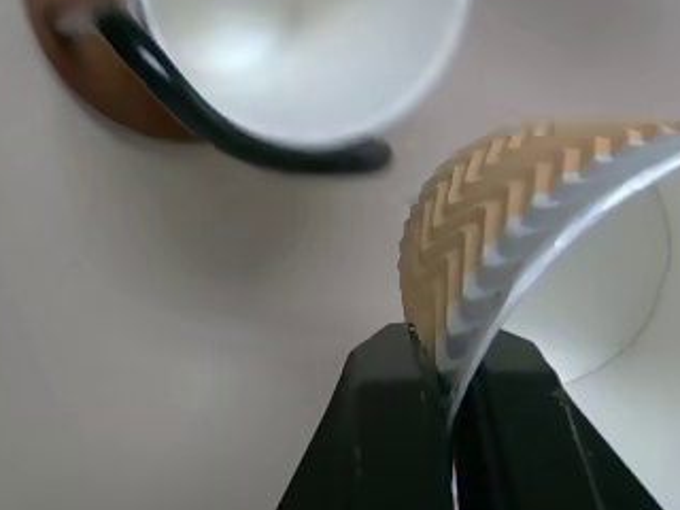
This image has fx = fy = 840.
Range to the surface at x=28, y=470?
0.308 m.
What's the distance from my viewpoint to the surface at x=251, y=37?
0.279 m.
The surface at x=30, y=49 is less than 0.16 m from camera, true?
No.
